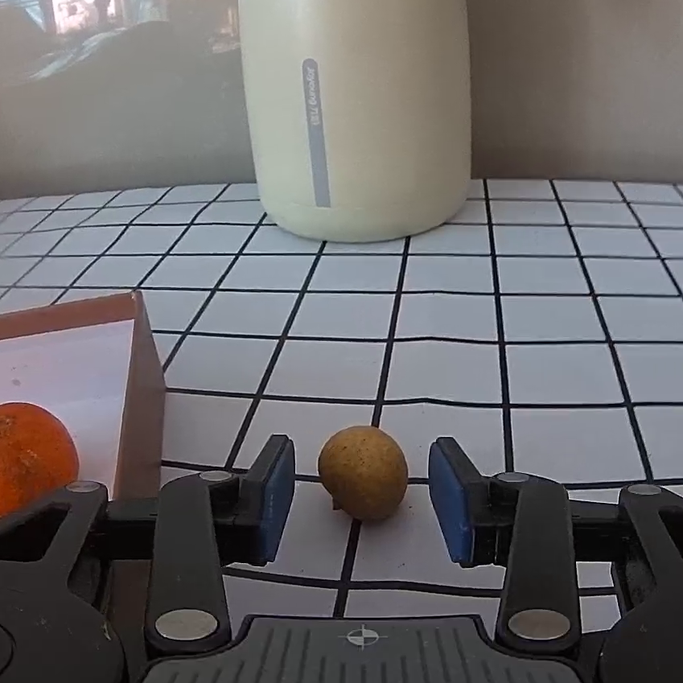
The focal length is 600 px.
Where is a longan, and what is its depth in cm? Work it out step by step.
Pixel: (364, 472)
Opposite edges: (329, 493), (403, 453)
Span in the image = sqrt((403 - 329)^2 + (493 - 453)^2) = 84 px
Actual span: about 2.5 cm
Distance = focal length * actual span / span in the image = 600 * 2.5 / 84 = 17.9 cm
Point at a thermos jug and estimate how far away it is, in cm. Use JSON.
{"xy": [355, 17], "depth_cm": 27.8}
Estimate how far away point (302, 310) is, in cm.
28.6
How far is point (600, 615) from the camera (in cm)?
13.3
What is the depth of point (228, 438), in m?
0.214
